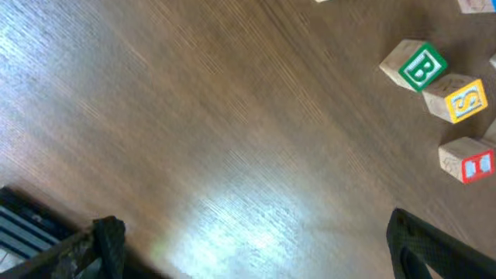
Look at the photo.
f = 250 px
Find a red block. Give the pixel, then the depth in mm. <469, 162>, 244 millimetres
